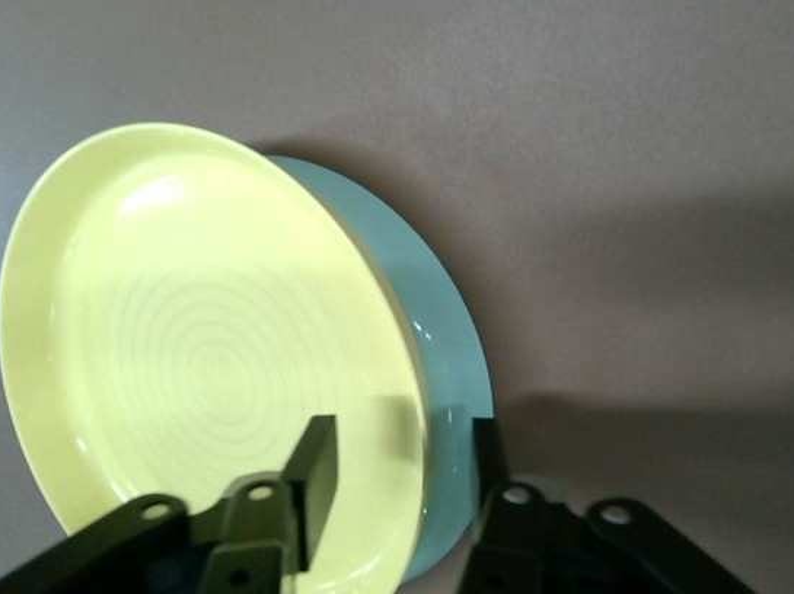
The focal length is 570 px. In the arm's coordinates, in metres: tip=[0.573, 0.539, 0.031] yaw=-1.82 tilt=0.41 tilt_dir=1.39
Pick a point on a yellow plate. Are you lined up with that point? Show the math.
Yellow plate: pixel (193, 334)
Spot straight below the gripper: (425, 432)
Gap right in the image ≈ -0.105 m
Gap up in the image ≈ 0.018 m
Image right, in the arm's axes = (cos(yaw), sin(yaw)) = (cos(-1.82), sin(-1.82)) = (-0.247, -0.969)
Image up, in the arm's axes = (-sin(yaw), cos(yaw)) = (0.969, -0.247)
Move = gap right × image right + gap up × image up = -0.105 × (-0.247, -0.969) + 0.018 × (0.969, -0.247) = (0.043, 0.097) m
Target = tip + move = (0.573, 0.539) + (0.043, 0.097) = (0.616, 0.636) m
Distance to move = √(0.043² + 0.097²) = 0.106 m
Lined up (within 0.02 m)? 0.106 ≥ 0.02, so no
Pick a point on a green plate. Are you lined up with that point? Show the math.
Green plate: pixel (452, 334)
Spot straight below the gripper: (425, 432)
Gap right in the image ≈ 0.003 m
Gap up in the image ≈ 0.029 m
Image right, in the arm's axes = (cos(yaw), sin(yaw)) = (cos(-1.82), sin(-1.82)) = (-0.247, -0.969)
Image up, in the arm's axes = (-sin(yaw), cos(yaw)) = (0.969, -0.247)
Move = gap right × image right + gap up × image up = 0.003 × (-0.247, -0.969) + 0.029 × (0.969, -0.247) = (0.027, -0.010) m
Target = tip + move = (0.573, 0.539) + (0.027, -0.010) = (0.600, 0.529) m
Distance to move = √(0.027² + (-0.010)²) = 0.029 m
Lined up (within 0.02 m)? 0.029 ≥ 0.02, so no
